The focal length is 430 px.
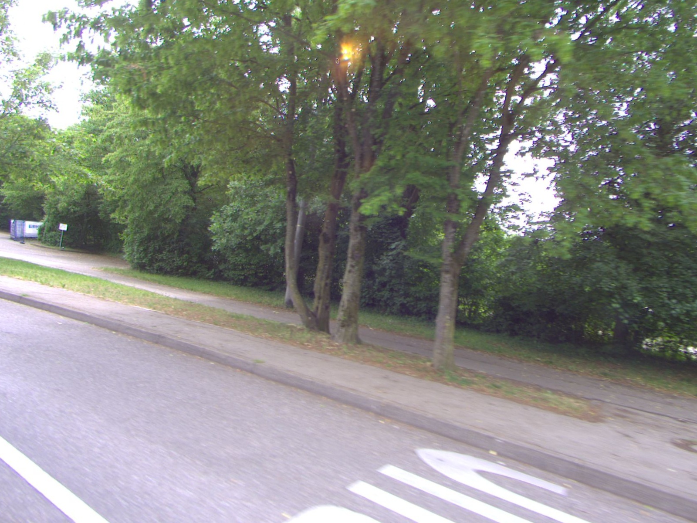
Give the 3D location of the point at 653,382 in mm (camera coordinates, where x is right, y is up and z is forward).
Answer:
(7343, -2800, 9969)

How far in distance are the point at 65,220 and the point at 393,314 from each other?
35553 mm

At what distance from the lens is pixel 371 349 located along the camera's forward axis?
841cm

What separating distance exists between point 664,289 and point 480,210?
6.44 metres

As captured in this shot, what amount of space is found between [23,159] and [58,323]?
34.2ft

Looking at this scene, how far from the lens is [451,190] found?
23.1ft

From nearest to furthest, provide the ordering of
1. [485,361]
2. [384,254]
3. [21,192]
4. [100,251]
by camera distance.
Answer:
1. [485,361]
2. [384,254]
3. [100,251]
4. [21,192]

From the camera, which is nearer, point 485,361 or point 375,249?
point 485,361

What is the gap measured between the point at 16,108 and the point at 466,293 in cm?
1691

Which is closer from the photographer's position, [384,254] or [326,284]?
[326,284]

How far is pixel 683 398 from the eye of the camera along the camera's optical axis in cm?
873

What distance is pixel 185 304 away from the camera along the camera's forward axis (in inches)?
471

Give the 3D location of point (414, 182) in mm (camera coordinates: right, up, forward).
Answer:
(1099, 1252, 7076)

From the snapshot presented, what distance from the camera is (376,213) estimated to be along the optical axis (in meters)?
7.06

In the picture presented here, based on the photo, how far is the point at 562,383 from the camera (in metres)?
8.29

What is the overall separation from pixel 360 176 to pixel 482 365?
474 cm

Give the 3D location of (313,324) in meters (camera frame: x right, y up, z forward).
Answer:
(-0.80, -1.40, 9.95)

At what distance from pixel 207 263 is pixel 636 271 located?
1904cm

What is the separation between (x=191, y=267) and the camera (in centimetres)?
2210

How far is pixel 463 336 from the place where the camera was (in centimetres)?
1362

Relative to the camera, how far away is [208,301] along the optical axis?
14.8 meters

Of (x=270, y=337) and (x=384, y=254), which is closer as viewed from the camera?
(x=270, y=337)

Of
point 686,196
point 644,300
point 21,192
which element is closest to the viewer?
point 686,196
